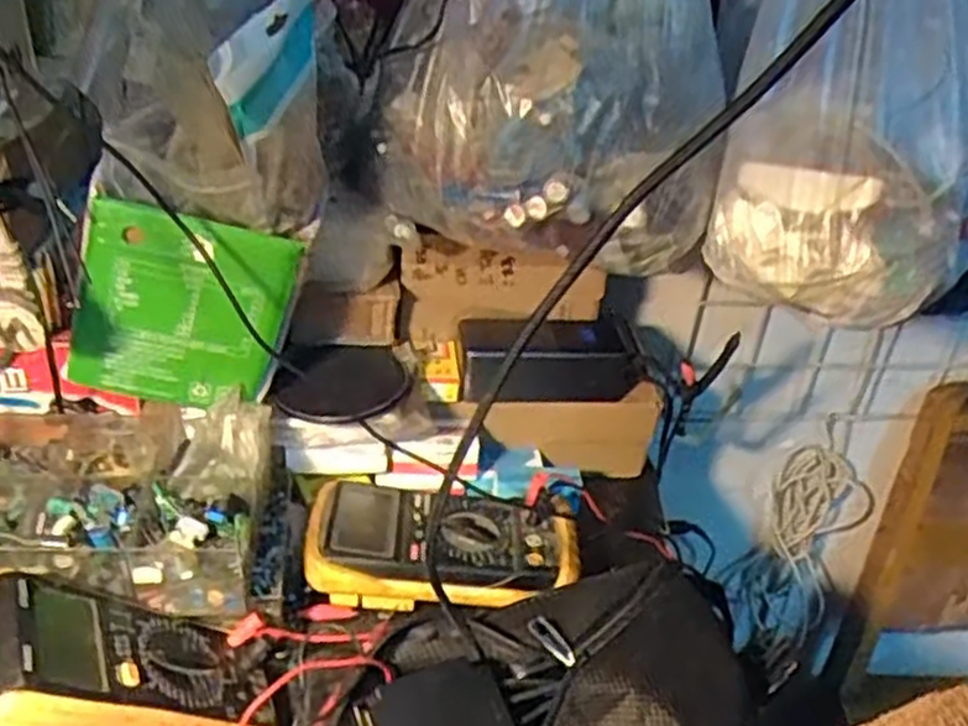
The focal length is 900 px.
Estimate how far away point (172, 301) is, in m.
0.54
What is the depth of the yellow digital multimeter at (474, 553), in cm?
62.5
